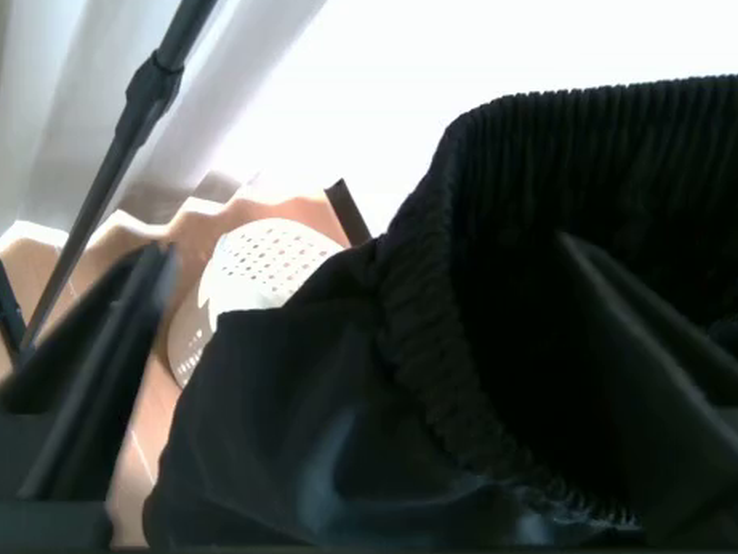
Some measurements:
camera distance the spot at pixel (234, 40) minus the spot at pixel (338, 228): -31.3 inches
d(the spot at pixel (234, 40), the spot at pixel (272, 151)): 16.9 inches
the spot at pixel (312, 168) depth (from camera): 53.8 inches
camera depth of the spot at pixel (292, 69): 34.8 inches
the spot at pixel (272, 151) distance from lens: 45.8 inches
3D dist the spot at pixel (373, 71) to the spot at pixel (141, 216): 23.7 inches
